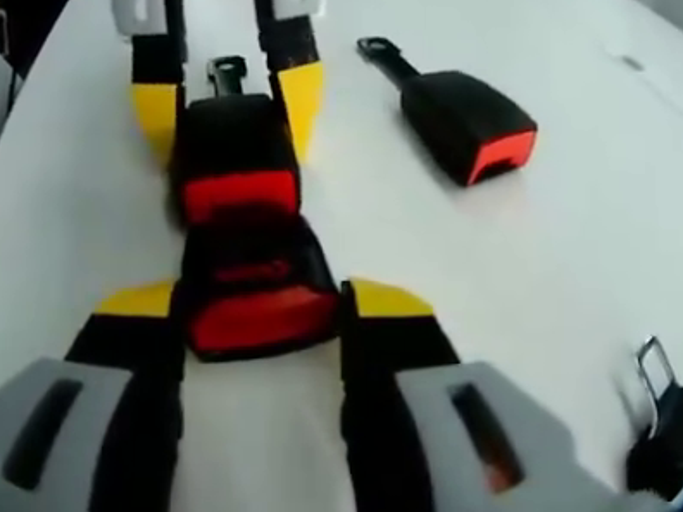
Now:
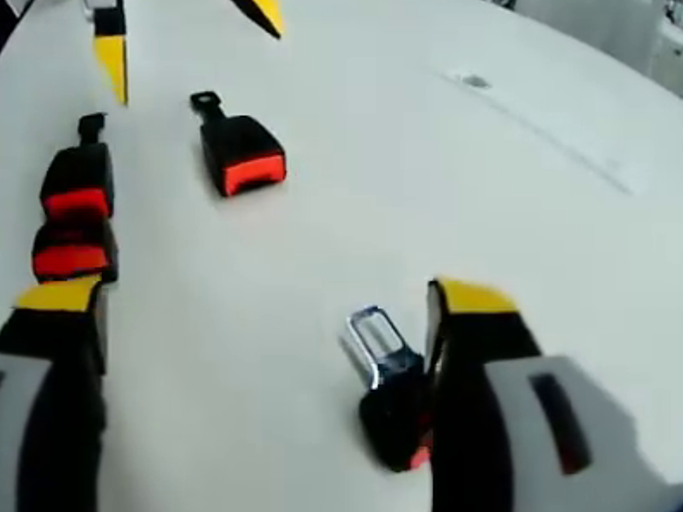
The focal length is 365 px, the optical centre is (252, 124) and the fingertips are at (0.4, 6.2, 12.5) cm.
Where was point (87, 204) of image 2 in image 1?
[269, 197]
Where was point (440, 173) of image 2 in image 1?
[647, 166]
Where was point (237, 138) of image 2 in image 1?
[474, 103]
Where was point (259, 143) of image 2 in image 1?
[504, 113]
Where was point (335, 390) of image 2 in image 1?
[610, 437]
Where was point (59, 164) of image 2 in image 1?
[195, 125]
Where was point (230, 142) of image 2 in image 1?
[469, 108]
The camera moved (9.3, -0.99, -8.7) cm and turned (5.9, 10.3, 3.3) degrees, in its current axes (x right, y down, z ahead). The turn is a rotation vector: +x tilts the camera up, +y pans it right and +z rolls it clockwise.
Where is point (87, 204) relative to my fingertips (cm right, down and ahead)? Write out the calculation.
Same point in image 1: (269, 197)
Lens distortion: too large to triangulate
Depth ≈ 21.7 cm
Right of the camera ≈ -10.8 cm
Down from the camera ≈ 5.2 cm
From the fingertips = (right, down, depth) - fingertips = (-10.8, 5.2, 21.7) - (0.4, 6.2, 12.5) = (-11.2, -1.0, 9.2) cm
Is that point where the fingertips would close? no
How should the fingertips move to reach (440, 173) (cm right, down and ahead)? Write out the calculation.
Same point in image 1: (647, 166)
Lens distortion: too large to triangulate
Depth ≈ 26.4 cm
Right of the camera ≈ 15.1 cm
Down from the camera ≈ 3.9 cm
From the fingertips = (right, down, depth) - fingertips = (15.1, 3.9, 26.4) - (0.4, 6.2, 12.5) = (14.7, -2.3, 13.9) cm
Is that point where the fingertips would close? no
